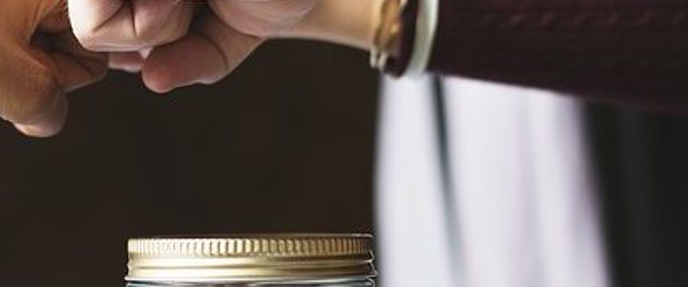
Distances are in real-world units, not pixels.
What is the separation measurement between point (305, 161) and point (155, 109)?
0.97 feet

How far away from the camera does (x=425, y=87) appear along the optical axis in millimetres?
2201

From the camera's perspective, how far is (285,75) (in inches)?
99.9

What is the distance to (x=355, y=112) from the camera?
101 inches

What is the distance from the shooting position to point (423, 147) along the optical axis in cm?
223

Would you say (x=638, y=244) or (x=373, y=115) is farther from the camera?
(x=373, y=115)

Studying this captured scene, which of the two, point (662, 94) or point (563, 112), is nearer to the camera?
point (662, 94)

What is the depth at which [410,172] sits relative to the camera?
7.53ft

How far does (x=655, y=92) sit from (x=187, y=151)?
1566 mm

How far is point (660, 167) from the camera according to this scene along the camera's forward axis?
193 cm

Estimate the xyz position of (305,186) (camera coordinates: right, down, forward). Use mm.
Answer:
(-71, 79, 2553)

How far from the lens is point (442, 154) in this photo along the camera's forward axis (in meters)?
2.19

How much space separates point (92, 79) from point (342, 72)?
5.69 feet

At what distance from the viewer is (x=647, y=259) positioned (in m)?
1.97

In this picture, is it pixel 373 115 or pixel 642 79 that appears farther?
pixel 373 115

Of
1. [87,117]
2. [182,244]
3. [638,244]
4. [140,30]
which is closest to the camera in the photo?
[182,244]

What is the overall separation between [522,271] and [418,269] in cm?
26

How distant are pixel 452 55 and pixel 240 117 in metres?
1.58

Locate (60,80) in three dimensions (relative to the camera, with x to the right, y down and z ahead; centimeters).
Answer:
(-17, -4, 79)

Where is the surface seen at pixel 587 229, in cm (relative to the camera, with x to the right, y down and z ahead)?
(34, 12, 197)

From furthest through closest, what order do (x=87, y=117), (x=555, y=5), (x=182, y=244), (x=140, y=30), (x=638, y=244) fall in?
(x=87, y=117)
(x=638, y=244)
(x=555, y=5)
(x=140, y=30)
(x=182, y=244)

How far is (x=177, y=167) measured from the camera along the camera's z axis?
2.54 meters

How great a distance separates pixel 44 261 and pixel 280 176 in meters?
0.47
